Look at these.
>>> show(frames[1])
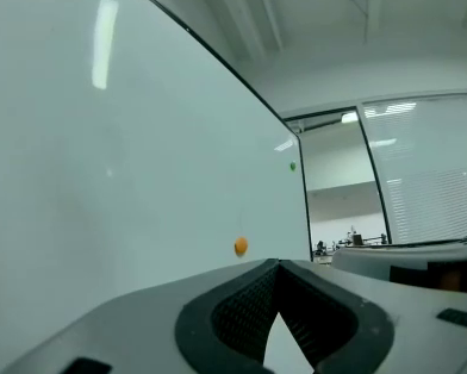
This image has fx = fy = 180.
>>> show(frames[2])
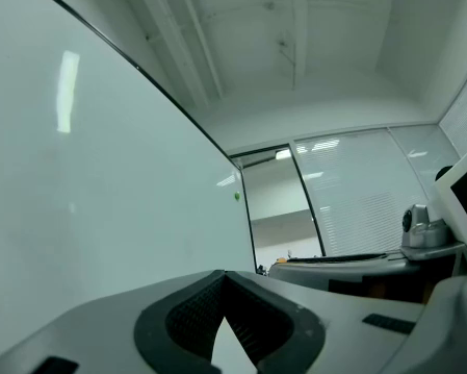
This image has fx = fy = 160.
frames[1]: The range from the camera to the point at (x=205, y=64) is 0.4 m.
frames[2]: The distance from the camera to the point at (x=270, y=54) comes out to 1.8 m.
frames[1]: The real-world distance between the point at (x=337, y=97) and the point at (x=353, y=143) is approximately 1.6 m.
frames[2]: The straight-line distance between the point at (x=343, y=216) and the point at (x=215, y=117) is 1.8 m.
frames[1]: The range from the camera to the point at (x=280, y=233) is 0.5 m.
